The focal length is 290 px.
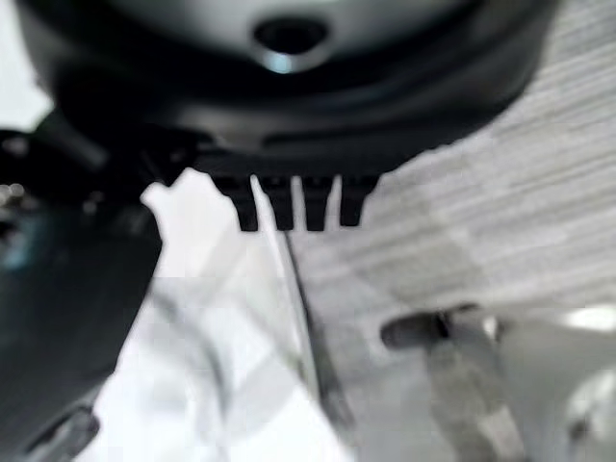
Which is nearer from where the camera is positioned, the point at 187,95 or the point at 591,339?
the point at 187,95

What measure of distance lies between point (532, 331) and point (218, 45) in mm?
306

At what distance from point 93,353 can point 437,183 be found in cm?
63.8

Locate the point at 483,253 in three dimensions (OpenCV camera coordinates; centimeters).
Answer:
(33.8, 2.5, 55.6)

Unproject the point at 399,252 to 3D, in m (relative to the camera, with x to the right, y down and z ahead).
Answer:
(0.190, 0.024, 0.593)

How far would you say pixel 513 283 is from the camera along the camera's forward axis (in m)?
0.537

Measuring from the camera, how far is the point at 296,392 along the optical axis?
0.837ft

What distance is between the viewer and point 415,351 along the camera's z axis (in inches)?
21.85

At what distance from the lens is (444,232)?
57.9 cm

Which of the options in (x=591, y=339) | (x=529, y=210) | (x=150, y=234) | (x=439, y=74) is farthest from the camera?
(x=529, y=210)

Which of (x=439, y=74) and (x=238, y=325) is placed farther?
(x=238, y=325)

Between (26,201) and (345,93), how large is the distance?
60 millimetres

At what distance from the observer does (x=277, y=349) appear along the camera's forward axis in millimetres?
257

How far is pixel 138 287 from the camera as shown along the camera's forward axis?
0.238ft

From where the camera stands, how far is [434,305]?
560mm

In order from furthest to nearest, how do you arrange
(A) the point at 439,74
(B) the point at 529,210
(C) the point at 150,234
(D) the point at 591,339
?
(B) the point at 529,210
(D) the point at 591,339
(C) the point at 150,234
(A) the point at 439,74

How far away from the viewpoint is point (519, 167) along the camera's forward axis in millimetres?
572

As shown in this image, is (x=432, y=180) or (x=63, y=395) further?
(x=432, y=180)

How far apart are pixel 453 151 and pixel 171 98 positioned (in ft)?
2.188

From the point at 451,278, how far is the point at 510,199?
0.192 metres

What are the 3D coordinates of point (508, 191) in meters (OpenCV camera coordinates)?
(0.394, -0.097, 0.568)

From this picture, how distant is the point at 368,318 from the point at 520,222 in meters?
0.343

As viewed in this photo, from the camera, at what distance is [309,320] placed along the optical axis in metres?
0.619
